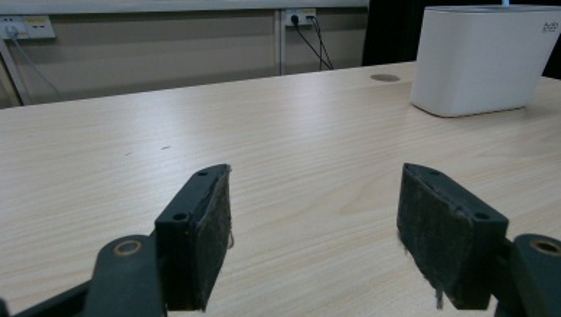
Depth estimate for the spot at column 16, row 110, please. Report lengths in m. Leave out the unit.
0.38
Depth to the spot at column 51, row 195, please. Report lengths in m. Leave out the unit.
0.23
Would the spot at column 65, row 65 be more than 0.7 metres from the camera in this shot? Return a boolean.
true
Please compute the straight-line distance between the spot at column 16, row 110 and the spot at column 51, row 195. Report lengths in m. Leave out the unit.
0.23
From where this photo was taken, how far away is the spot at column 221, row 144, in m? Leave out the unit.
0.30
